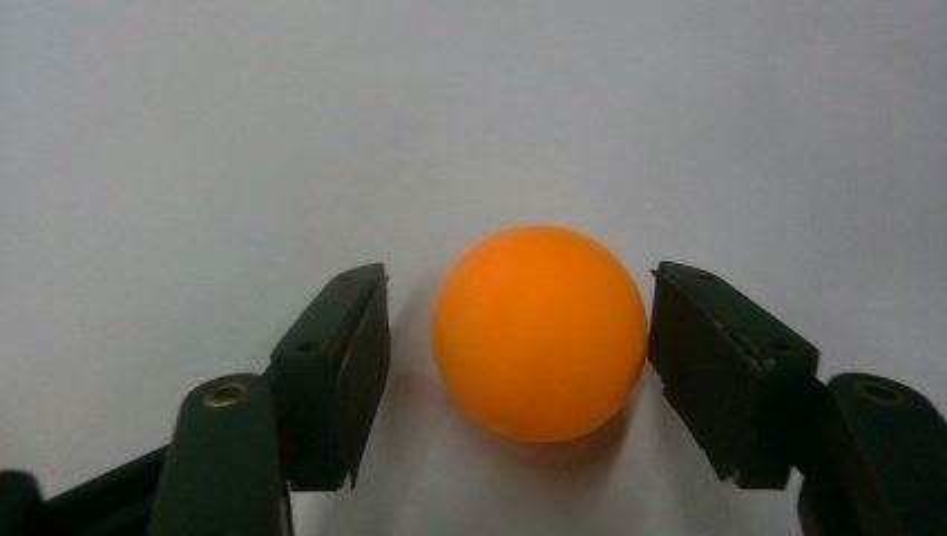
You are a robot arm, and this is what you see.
In reality, the orange ball is 36 millimetres wide.
